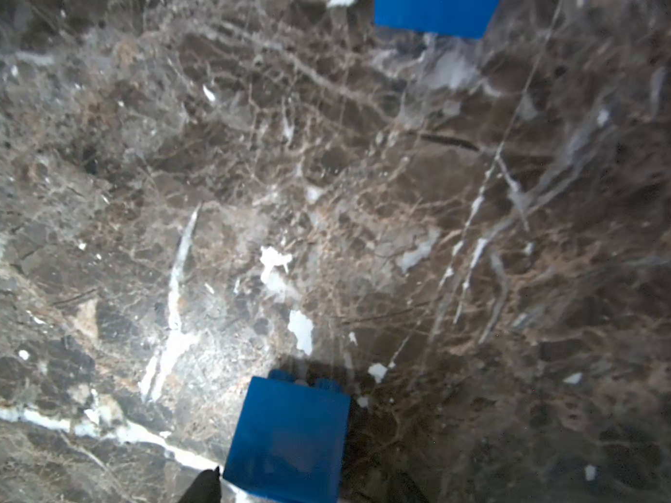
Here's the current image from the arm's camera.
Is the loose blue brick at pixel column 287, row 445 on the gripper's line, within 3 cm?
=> Yes.
